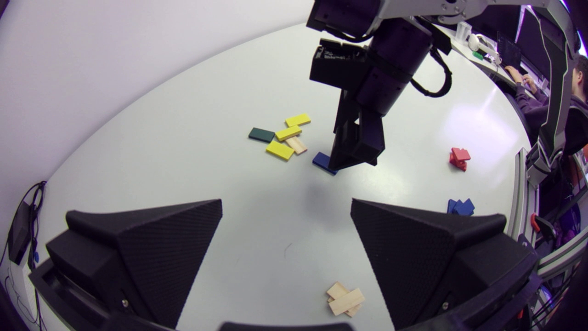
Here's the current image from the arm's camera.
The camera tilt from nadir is 34°.
